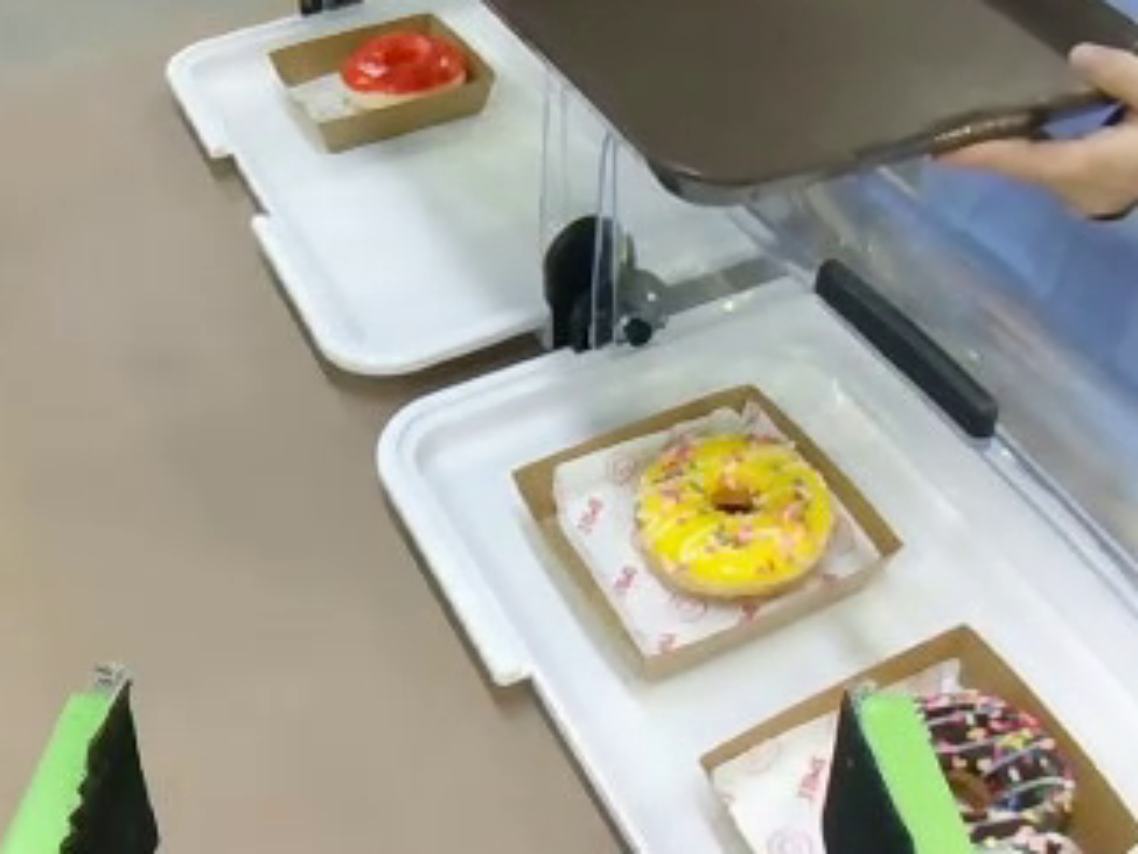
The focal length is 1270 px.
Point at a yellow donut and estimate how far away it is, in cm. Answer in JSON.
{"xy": [730, 509], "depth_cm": 58.6}
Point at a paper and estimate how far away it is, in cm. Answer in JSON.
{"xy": [670, 621], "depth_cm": 57.1}
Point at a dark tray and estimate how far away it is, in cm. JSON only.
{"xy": [824, 26], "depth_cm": 53.5}
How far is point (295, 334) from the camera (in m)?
0.76
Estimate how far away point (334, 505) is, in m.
0.65
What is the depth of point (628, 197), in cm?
81.6
